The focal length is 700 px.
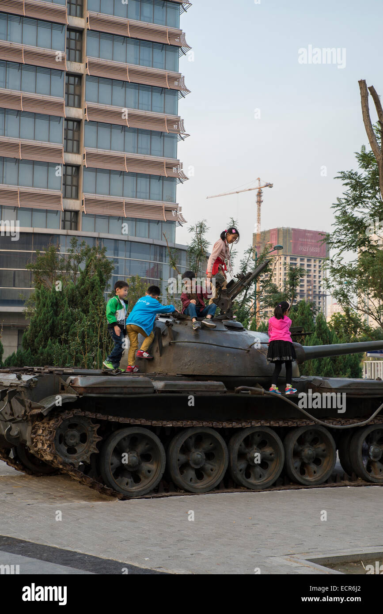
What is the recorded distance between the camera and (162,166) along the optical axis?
5362 centimetres

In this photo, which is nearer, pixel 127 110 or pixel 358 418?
pixel 358 418

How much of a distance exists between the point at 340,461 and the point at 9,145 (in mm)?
41268

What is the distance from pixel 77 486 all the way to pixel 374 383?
546 cm

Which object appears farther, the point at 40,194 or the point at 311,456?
the point at 40,194

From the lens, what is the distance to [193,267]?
27859 millimetres

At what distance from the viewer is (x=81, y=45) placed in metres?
51.8

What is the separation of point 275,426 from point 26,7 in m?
45.0

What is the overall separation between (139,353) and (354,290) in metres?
21.0

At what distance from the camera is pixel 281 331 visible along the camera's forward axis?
11.7 m

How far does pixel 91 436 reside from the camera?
9.89 meters

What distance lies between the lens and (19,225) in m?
48.3

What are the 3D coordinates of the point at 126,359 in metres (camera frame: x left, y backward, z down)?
(1.20, -12.90, 0.96)

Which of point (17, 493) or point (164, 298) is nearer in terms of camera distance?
point (17, 493)

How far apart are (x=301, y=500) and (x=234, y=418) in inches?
73.4

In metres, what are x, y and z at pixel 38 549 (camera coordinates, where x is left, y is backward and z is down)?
(1.51, -6.94, 2.39)

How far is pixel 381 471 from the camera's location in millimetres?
12711

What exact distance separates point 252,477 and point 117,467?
238 cm

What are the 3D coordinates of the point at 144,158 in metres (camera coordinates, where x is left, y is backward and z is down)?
(3.50, -52.59, -11.12)

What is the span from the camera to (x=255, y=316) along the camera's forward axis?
97.0 feet

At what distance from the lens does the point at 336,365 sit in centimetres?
2923
